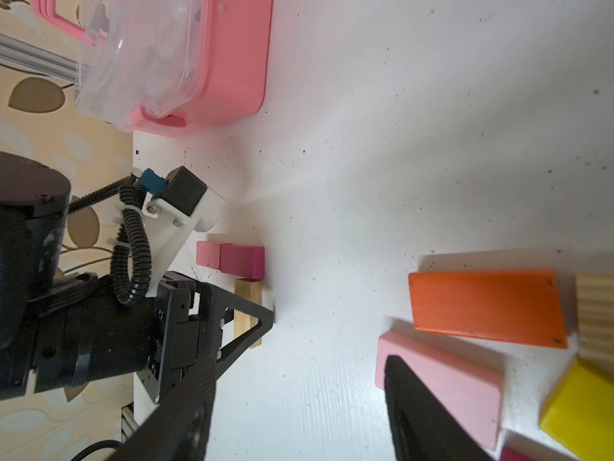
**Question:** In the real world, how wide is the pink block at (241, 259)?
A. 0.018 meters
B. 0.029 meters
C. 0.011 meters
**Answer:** B.

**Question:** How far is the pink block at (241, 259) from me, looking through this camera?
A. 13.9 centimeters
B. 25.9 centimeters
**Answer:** B.

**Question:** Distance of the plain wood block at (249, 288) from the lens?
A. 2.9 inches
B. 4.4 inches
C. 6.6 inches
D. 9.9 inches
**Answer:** D.

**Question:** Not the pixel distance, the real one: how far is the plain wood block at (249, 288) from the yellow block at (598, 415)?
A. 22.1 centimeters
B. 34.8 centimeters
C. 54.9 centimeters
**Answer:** A.

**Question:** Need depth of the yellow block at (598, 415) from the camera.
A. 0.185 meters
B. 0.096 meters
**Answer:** B.

